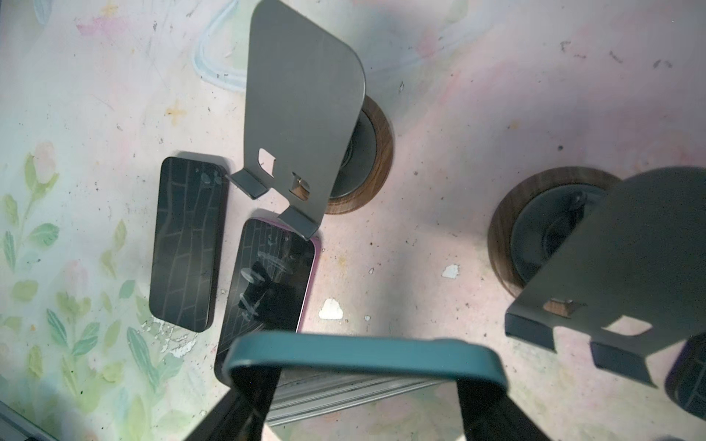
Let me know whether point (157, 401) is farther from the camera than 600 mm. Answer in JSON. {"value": false}
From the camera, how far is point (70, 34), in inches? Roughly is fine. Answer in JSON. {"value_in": 11}
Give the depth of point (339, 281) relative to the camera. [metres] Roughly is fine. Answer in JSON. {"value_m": 0.21}
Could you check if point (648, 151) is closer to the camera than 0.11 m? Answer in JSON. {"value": false}
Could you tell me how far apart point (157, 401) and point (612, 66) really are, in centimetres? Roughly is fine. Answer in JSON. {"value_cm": 47}
